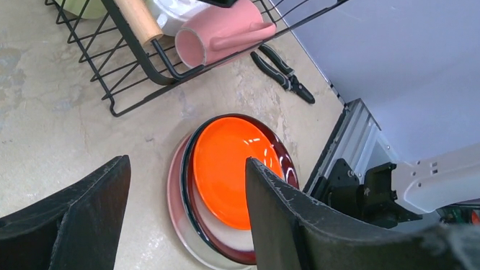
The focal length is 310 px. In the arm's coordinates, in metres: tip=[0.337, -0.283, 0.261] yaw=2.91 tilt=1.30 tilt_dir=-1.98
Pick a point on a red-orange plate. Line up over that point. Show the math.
Red-orange plate: pixel (233, 141)
Spot straight below the gripper: (74, 208)
Gap right in the picture ~ 0.190 m
Gap up in the picture ~ 0.099 m
Picture right, in the arm's axes = (cos(yaw), sin(yaw)) = (cos(2.91), sin(2.91)) = (-0.973, 0.230)
Picture up, in the arm's axes = (-sin(yaw), cos(yaw)) = (-0.230, -0.973)
Move = gap right * picture right + gap up * picture up = 0.190 * (-0.973, 0.230) + 0.099 * (-0.230, -0.973) = (-0.208, -0.053) m
New position = tip + move = (0.337, -0.283) + (-0.208, -0.053) = (0.129, -0.336) m
Length of the move = sqrt((-0.208)**2 + (-0.053)**2) = 0.215 m
Already lined up (within 0.02 m)? 0.215 >= 0.02, so no
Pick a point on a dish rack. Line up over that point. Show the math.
Dish rack: pixel (152, 76)
Spot straight below the gripper: (74, 208)
Gap right in the picture ~ 0.019 m
Gap up in the picture ~ 0.099 m
Picture right, in the arm's axes = (cos(yaw), sin(yaw)) = (cos(2.91), sin(2.91)) = (-0.973, 0.230)
Picture up, in the arm's axes = (-sin(yaw), cos(yaw)) = (-0.230, -0.973)
Move = gap right * picture right + gap up * picture up = 0.019 * (-0.973, 0.230) + 0.099 * (-0.230, -0.973) = (-0.041, -0.092) m
New position = tip + move = (0.337, -0.283) + (-0.041, -0.092) = (0.296, -0.375) m
Length of the move = sqrt((-0.041)**2 + (-0.092)**2) = 0.101 m
Already lined up (within 0.02 m)? 0.101 >= 0.02, so no
